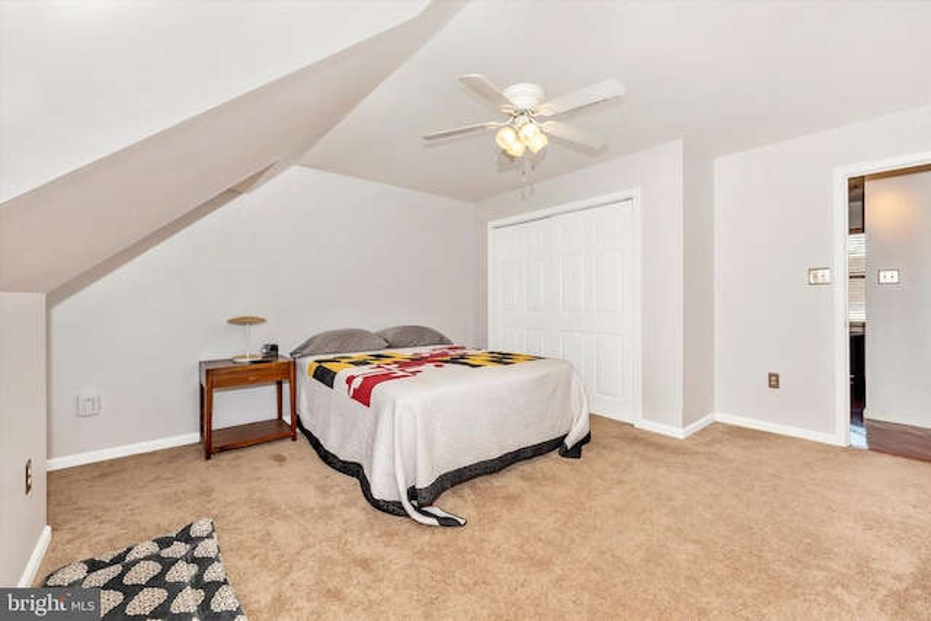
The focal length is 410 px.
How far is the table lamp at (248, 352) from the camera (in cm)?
312.6
